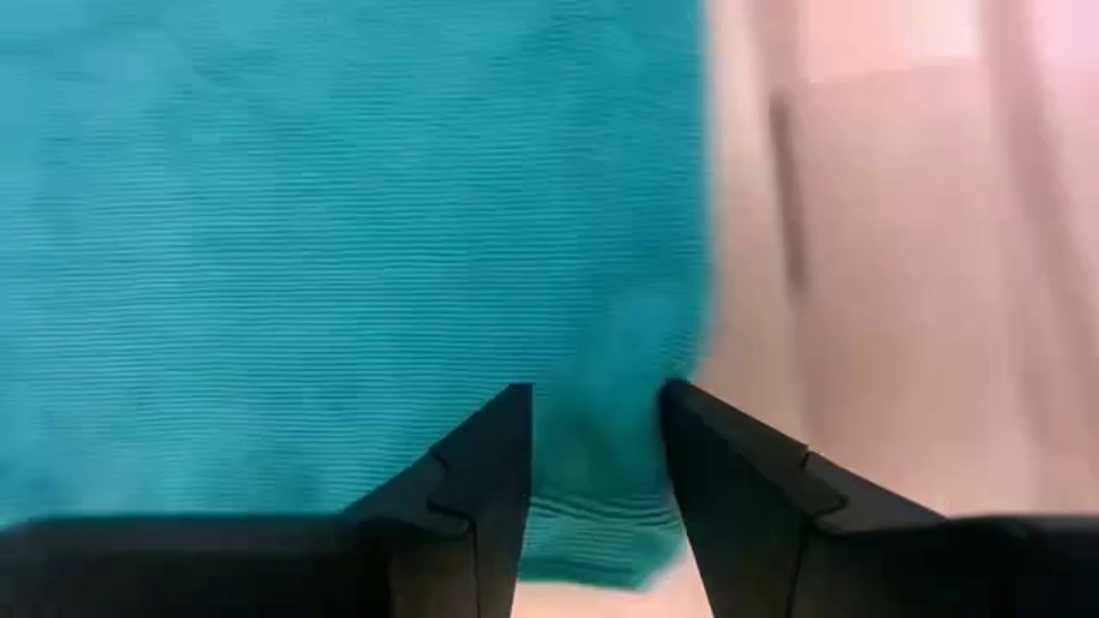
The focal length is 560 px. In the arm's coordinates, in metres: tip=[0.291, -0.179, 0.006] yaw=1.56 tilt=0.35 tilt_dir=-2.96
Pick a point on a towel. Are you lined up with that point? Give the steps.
Towel: at (352, 213)
Going straight down, the gripper lands at: (605, 409)
Gap right in the picture ≈ -0.052 m
Gap up in the picture ≈ 0.040 m
Picture right, in the arm's axes = (cos(yaw), sin(yaw)) = (cos(1.56), sin(1.56)) = (0.011, 1.000)
Picture up, in the arm's axes = (-sin(yaw), cos(yaw)) = (-1.000, 0.011)
Move = gap right * picture right + gap up * picture up = -0.052 * (0.011, 1.000) + 0.040 * (-1.000, 0.011) = (-0.041, -0.052) m
Target = tip + move = (0.291, -0.179) + (-0.041, -0.052) = (0.250, -0.231) m
Distance to move = sqrt((-0.041)^2 + (-0.052)^2) = 0.066 m
Lined up (within 0.02 m)? 0.066 >= 0.02, so no
